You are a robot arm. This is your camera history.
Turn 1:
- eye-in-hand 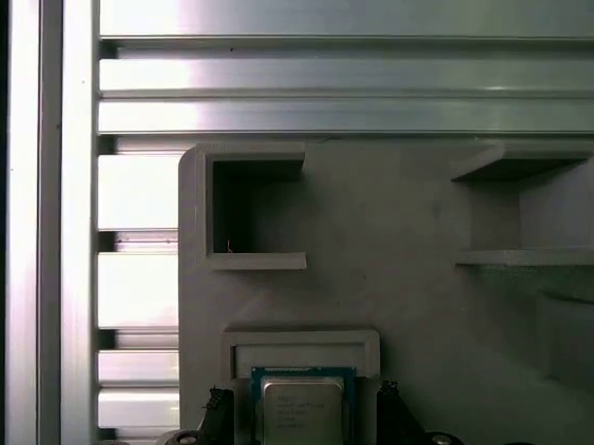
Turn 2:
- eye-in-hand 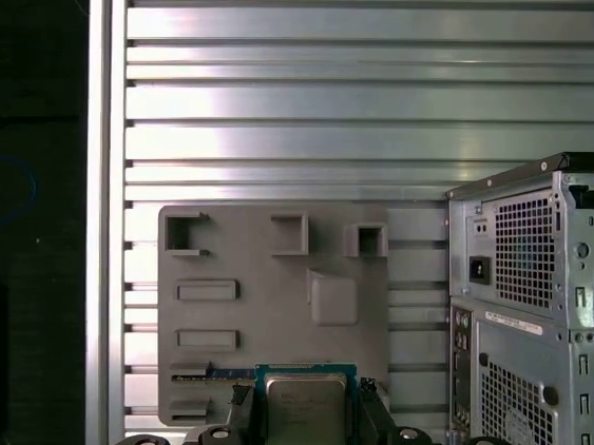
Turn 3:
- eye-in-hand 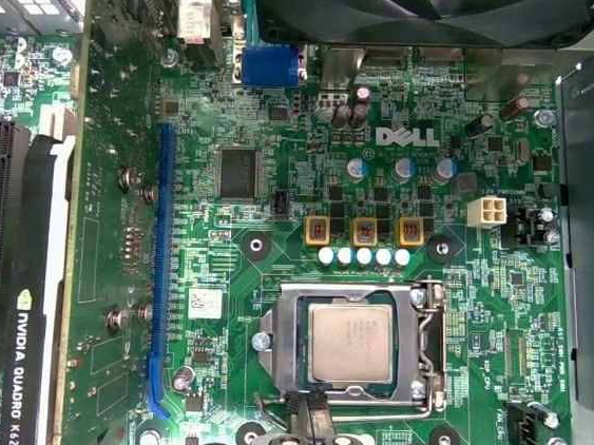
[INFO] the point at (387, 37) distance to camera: 12.7 centimeters
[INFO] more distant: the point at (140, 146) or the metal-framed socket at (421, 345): the metal-framed socket at (421, 345)
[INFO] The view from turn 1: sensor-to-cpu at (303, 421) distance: 14.5 centimeters
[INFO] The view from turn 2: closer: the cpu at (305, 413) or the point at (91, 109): the cpu at (305, 413)
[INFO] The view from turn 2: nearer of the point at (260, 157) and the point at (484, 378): the point at (484, 378)
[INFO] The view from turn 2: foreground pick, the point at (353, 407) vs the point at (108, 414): the point at (353, 407)
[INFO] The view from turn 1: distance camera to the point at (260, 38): 17.5 centimeters
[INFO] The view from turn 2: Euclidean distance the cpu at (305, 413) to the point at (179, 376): 25.2 centimeters
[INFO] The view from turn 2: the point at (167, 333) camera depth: 38.5 centimeters
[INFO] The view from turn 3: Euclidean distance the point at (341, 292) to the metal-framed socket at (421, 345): 3.8 centimeters
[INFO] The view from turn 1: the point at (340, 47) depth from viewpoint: 17.8 centimeters
